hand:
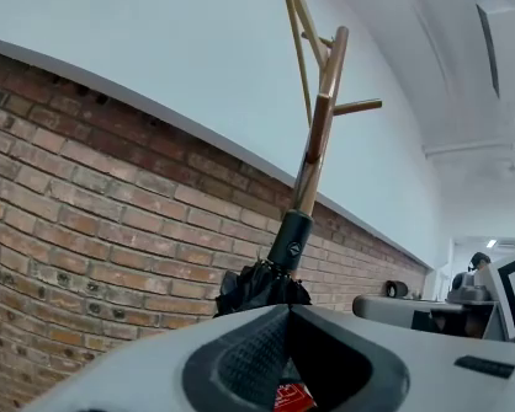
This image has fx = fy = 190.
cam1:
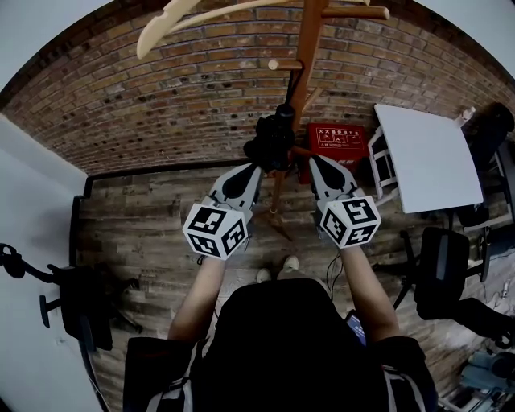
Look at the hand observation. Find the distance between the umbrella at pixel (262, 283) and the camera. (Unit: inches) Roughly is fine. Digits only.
6
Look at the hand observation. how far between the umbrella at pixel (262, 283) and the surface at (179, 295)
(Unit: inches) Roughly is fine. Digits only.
21
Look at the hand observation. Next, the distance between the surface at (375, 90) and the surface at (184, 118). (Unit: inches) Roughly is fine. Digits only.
52
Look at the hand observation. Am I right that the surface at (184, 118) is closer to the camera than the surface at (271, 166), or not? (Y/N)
Y.
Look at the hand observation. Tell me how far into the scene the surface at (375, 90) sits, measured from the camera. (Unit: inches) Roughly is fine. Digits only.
41
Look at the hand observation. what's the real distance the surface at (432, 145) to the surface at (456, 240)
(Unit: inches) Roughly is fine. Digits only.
101
